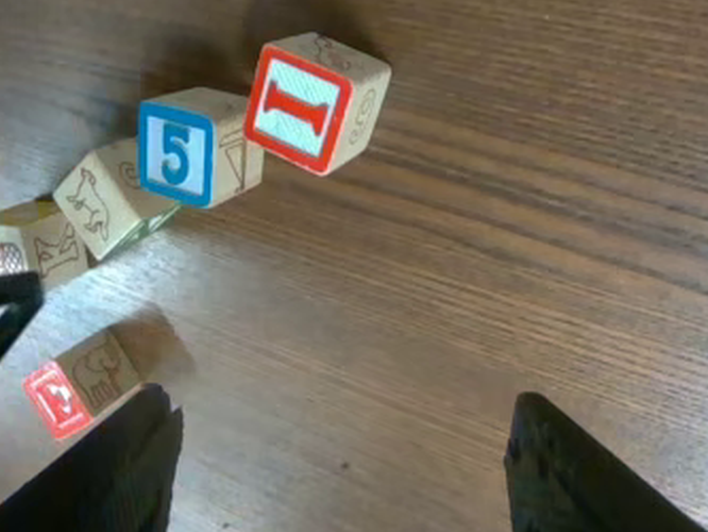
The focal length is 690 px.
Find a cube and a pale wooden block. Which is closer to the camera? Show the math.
Cube: at (317, 90), depth ≈ 19.1 cm
Pale wooden block: at (26, 235), depth ≈ 26.7 cm
Comparison: 19.1 < 26.7
Closer: cube
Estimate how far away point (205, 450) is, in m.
0.294
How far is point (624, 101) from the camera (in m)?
0.185
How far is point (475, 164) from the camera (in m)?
0.208
